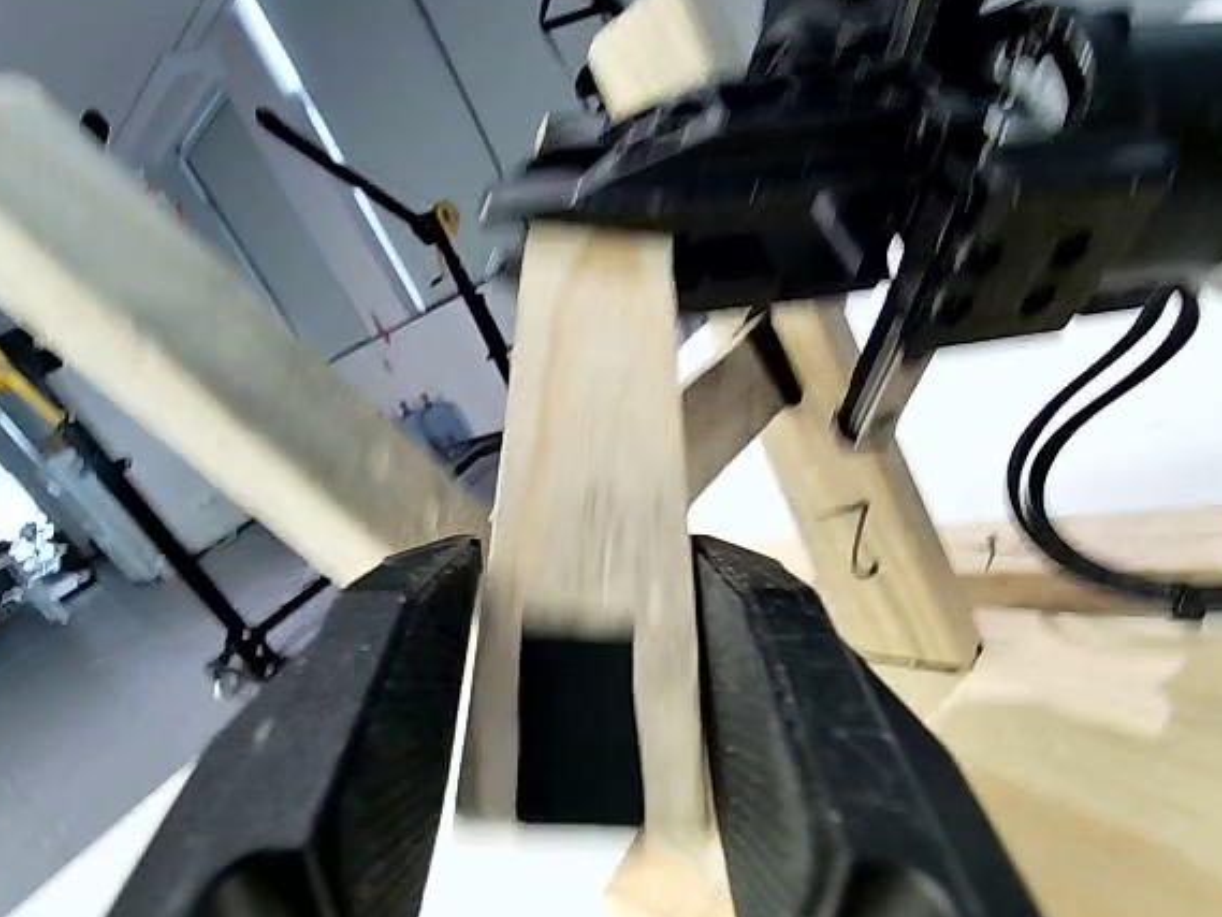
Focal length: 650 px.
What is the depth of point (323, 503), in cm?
9.6
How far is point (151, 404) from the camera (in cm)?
9.7
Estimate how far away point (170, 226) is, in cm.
9.9
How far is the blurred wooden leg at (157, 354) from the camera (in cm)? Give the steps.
Real span ≈ 2.7 cm
Edges: (114, 402), (236, 269)
Apparent span = √((236 - 114)² + (402 - 269)²) = 180 px
Depth = focal length · real span / apparent span = 650 · 2.7 / 180 = 9.8 cm
